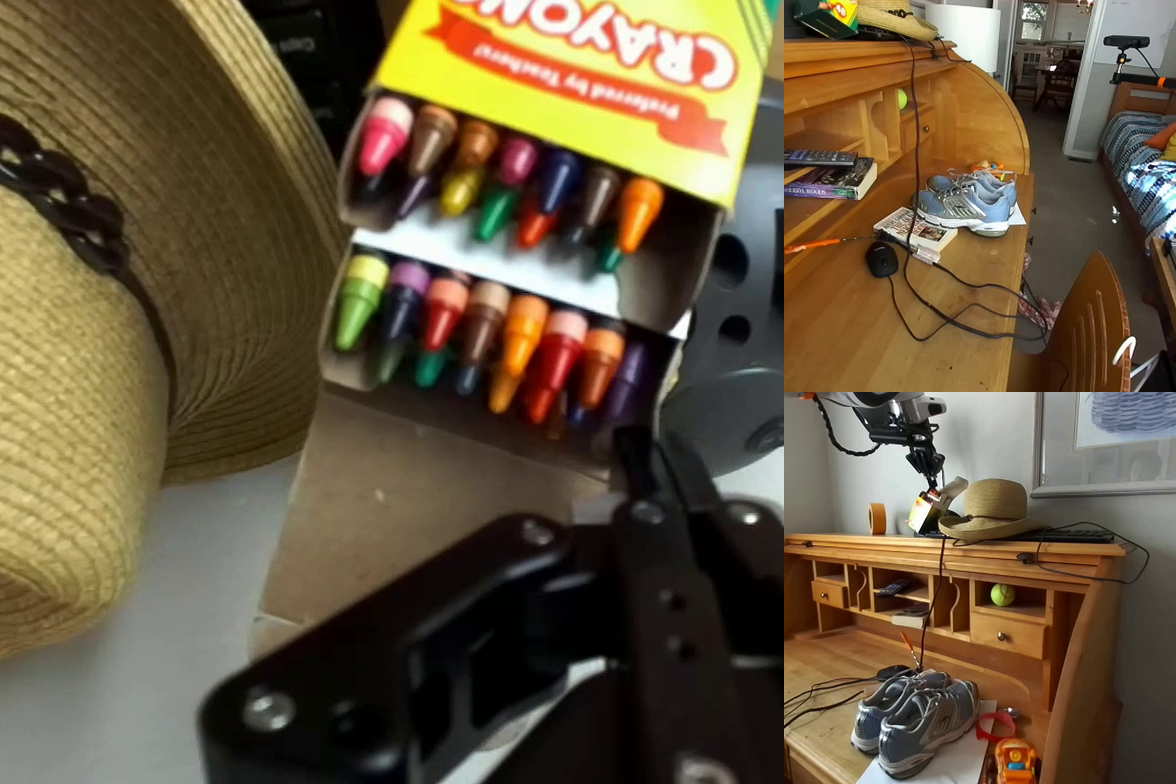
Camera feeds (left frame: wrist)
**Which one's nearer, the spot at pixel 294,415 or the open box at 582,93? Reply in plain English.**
Of the spot at pixel 294,415 and the open box at 582,93, nearest the camera position is the open box at 582,93.

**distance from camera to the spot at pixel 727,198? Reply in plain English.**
The spot at pixel 727,198 has a depth from the camera of 5.3 inches.

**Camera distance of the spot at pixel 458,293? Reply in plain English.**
The range from the camera to the spot at pixel 458,293 is 6.0 inches.

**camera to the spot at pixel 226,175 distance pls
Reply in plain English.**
The spot at pixel 226,175 lies at roughly 9.0 inches from the camera.

